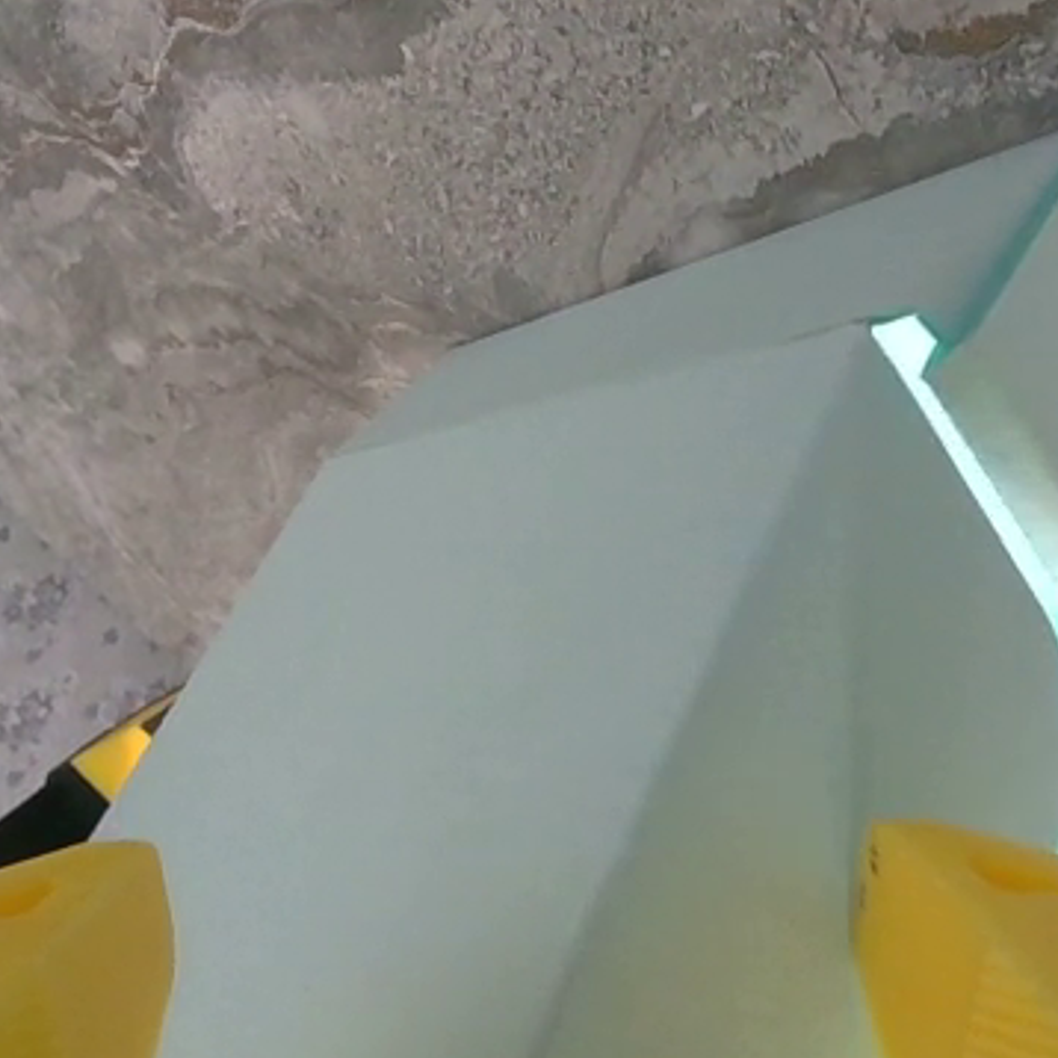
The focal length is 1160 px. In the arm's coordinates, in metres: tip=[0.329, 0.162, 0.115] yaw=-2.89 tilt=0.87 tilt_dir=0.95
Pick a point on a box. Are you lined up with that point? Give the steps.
Box: at (583, 716)
Going straight down, the gripper lands at: (510, 884)
Offset right in the image ≈ -0.005 m, after correcting for the viewing angle (in raw pixels, the point is right of the landing spot)
Offset up in the image ≈ -0.003 m
Image right, in the arm's axes = (cos(yaw), sin(yaw)) = (cos(-2.89), sin(-2.89)) = (-0.969, -0.249)
Image up, in the arm's axes = (-sin(yaw), cos(yaw)) = (0.249, -0.969)
Move = offset right · image right + offset up · image up = -0.005 · (-0.969, -0.249) + (-0.003) · (0.249, -0.969) = (0.004, 0.004) m
New position = tip + move = (0.329, 0.162) + (0.004, 0.004) = (0.333, 0.166) m
Length of the move = √(0.004² + 0.004²) = 0.006 m
Lined up (within 0.02 m)? 0.006 < 0.02, so yes
